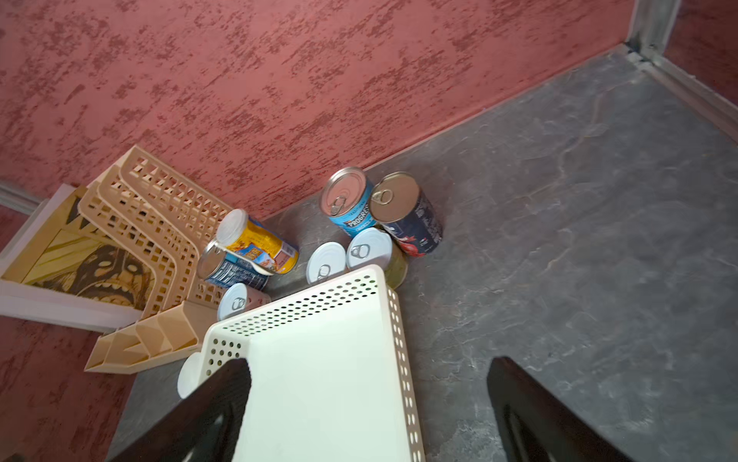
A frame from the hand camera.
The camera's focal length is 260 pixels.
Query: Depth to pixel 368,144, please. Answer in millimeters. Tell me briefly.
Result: Close to 551 millimetres.
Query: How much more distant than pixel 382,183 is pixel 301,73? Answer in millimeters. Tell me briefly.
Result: Around 69 millimetres deeper.
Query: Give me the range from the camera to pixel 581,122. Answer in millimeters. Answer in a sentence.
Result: Its depth is about 371 millimetres.
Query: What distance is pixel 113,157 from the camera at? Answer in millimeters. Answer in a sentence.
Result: I'd say 542 millimetres.
